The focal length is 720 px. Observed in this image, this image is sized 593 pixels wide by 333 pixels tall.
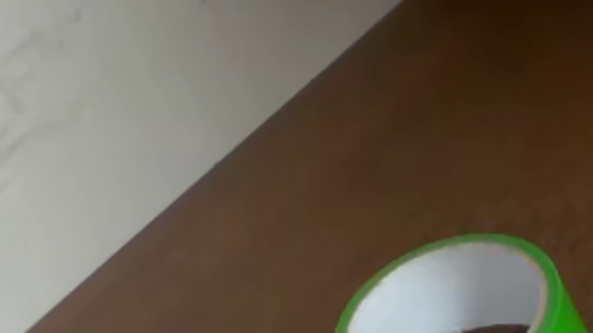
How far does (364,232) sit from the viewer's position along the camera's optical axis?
45.5 centimetres

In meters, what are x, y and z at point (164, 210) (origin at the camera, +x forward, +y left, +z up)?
(0.651, 0.122, -0.041)

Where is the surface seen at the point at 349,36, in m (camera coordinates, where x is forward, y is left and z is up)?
(0.736, -0.048, 0.126)

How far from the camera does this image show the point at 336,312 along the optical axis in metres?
0.404

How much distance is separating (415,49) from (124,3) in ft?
0.823

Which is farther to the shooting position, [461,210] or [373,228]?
[373,228]

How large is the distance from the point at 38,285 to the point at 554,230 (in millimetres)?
424

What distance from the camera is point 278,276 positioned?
46.2 centimetres

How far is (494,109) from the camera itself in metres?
0.497

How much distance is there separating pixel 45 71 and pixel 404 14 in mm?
347

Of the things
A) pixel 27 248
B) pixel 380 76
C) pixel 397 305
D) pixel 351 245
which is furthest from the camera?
pixel 380 76

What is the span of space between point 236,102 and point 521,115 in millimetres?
284

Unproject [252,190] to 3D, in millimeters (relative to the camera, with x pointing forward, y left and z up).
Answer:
(589, 37, -20)

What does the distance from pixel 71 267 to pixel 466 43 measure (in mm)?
378

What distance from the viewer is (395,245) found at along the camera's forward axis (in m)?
0.428

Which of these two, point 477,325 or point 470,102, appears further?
point 470,102

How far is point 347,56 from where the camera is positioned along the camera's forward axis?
0.718 meters

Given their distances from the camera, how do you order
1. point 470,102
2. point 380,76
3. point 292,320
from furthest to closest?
point 380,76 > point 470,102 > point 292,320

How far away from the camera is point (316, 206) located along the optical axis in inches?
20.27

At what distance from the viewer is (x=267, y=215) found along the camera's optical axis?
0.540 metres

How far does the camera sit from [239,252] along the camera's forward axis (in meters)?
0.517

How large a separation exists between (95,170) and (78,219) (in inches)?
1.81

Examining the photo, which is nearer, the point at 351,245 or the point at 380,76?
the point at 351,245
